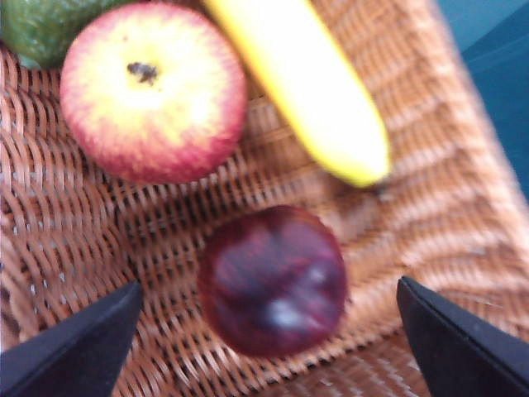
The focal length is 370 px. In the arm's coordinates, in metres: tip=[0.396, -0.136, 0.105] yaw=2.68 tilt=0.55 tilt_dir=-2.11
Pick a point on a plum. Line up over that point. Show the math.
Plum: at (273, 280)
Going straight down, the gripper lands at: (273, 288)
Offset right in the picture ≈ 0.000 m
Offset up in the picture ≈ 0.003 m
Picture right, in the arm's axes = (cos(yaw), sin(yaw)) = (cos(2.68), sin(2.68)) = (-0.895, 0.445)
Picture up, in the arm's axes = (-sin(yaw), cos(yaw)) = (-0.445, -0.895)
Move = offset right * picture right + offset up * picture up = 0.000 * (-0.895, 0.445) + 0.003 * (-0.445, -0.895) = (-0.001, -0.003) m
Goal = tip + move = (0.396, -0.136) + (-0.001, -0.003) = (0.395, -0.139) m
Length of the move = sqrt((-0.001)^2 + (-0.003)^2) = 0.003 m
Lined up already (within 0.02 m)? 0.003 < 0.02, so yes
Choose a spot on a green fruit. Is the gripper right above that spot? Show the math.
Green fruit: at (41, 25)
Going straight down, the gripper lands at: (273, 288)
Offset right in the picture ≈ -0.092 m
Offset up in the picture ≈ 0.103 m
Picture right, in the arm's axes = (cos(yaw), sin(yaw)) = (cos(2.68), sin(2.68)) = (-0.895, 0.445)
Picture up, in the arm's axes = (-sin(yaw), cos(yaw)) = (-0.445, -0.895)
Move = offset right * picture right + offset up * picture up = -0.092 * (-0.895, 0.445) + 0.103 * (-0.445, -0.895) = (0.037, -0.133) m
Goal = tip + move = (0.396, -0.136) + (0.037, -0.133) = (0.433, -0.269) m
Length of the move = sqrt(0.037^2 + (-0.133)^2) = 0.138 m
Lined up (within 0.02 m)? 0.138 >= 0.02, so no
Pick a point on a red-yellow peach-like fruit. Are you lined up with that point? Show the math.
Red-yellow peach-like fruit: at (153, 90)
Going straight down, the gripper lands at: (273, 288)
Offset right in the picture ≈ -0.041 m
Offset up in the picture ≈ 0.066 m
Picture right, in the arm's axes = (cos(yaw), sin(yaw)) = (cos(2.68), sin(2.68)) = (-0.895, 0.445)
Picture up, in the arm's axes = (-sin(yaw), cos(yaw)) = (-0.445, -0.895)
Move = offset right * picture right + offset up * picture up = -0.041 * (-0.895, 0.445) + 0.066 * (-0.445, -0.895) = (0.007, -0.077) m
Goal = tip + move = (0.396, -0.136) + (0.007, -0.077) = (0.403, -0.213) m
Length of the move = sqrt(0.007^2 + (-0.077)^2) = 0.077 m
Lined up (within 0.02 m)? 0.077 >= 0.02, so no
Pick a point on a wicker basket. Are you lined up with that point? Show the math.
Wicker basket: at (430, 208)
Going straight down, the gripper lands at: (273, 288)
Offset right in the picture ≈ 0.073 m
Offset up in the picture ≈ 0.034 m
Picture right, in the arm's axes = (cos(yaw), sin(yaw)) = (cos(2.68), sin(2.68)) = (-0.895, 0.445)
Picture up, in the arm's axes = (-sin(yaw), cos(yaw)) = (-0.445, -0.895)
Move = offset right * picture right + offset up * picture up = 0.073 * (-0.895, 0.445) + 0.034 * (-0.445, -0.895) = (-0.080, 0.002) m
Goal = tip + move = (0.396, -0.136) + (-0.080, 0.002) = (0.316, -0.134) m
Length of the move = sqrt((-0.080)^2 + 0.002^2) = 0.080 m
Lined up (within 0.02 m)? 0.080 >= 0.02, so no
